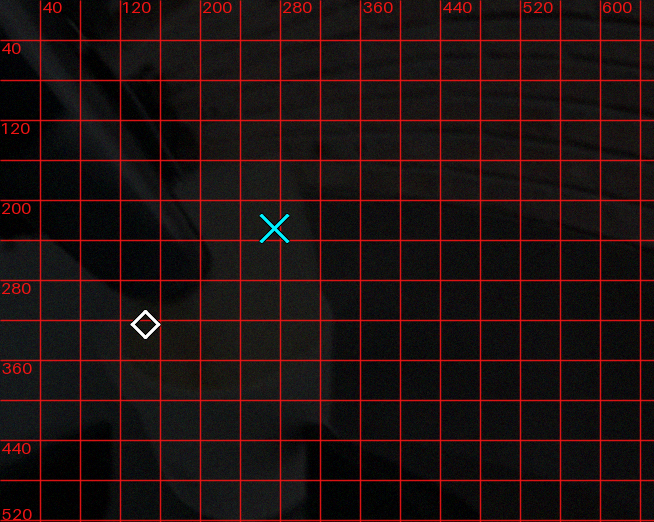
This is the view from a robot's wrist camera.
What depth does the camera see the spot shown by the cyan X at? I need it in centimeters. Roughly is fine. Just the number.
12

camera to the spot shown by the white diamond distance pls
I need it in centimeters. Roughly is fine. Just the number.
10

